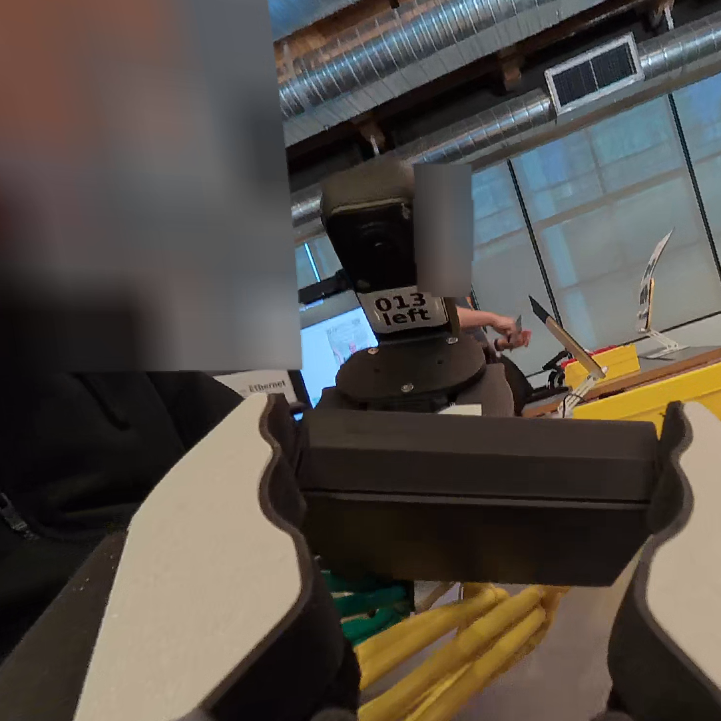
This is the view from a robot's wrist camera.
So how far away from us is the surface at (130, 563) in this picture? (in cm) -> Around 8.3 cm.
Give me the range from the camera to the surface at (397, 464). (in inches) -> Around 4.6 in.
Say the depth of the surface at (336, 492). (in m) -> Around 0.121 m.
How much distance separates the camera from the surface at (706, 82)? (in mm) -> Around 4609 mm.
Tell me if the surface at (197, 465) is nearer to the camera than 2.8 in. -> No.
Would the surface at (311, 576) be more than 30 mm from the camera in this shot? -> Yes.
